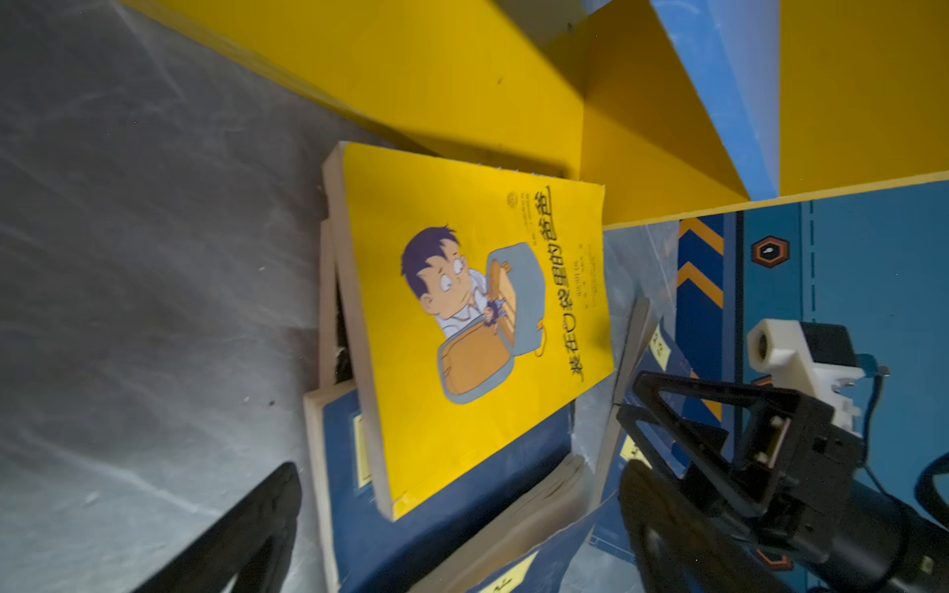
### The gripper should point straight at the yellow book located at 469,248. How far must it move in each in-plane direction? Roughly is fine.
1 cm to the right / 3 cm up

### From the jaws, how far left or right is the yellow label located at 522,565? Roughly is fine.
4 cm to the right

### Robot, how far forward along the gripper's axis is the yellow book located at 469,248 from your fingertips? Roughly is fine.
11 cm

### Along the viewing direction, how far away is the yellow label located at 522,565? Roughly is fine.
19 cm

